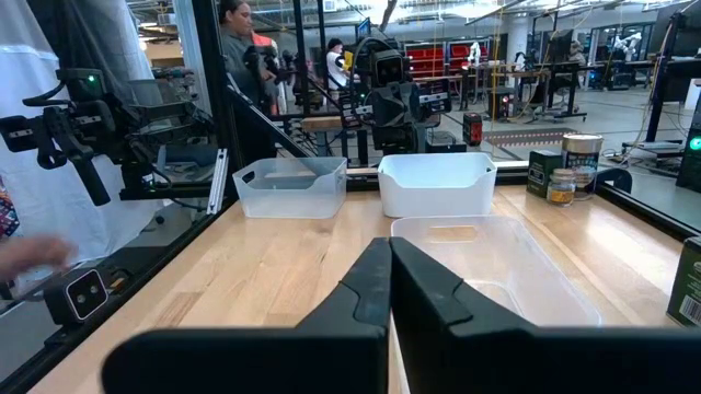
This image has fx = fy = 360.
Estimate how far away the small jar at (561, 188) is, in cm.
60.6
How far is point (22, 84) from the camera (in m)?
2.17
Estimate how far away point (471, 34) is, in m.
4.43
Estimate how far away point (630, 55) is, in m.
4.51
